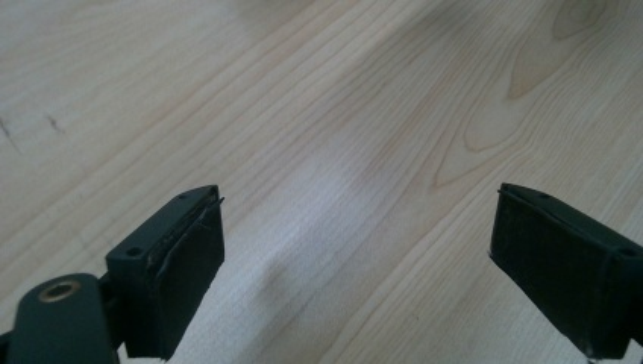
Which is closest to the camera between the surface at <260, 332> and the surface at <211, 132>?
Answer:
The surface at <260, 332>.
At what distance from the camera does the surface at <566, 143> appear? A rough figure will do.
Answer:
17cm.
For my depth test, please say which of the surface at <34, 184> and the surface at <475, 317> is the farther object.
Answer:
The surface at <34, 184>.
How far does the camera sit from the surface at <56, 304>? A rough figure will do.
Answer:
6cm.
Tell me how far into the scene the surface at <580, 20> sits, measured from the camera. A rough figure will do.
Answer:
20cm.
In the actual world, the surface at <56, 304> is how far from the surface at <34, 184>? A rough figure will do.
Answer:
14cm.
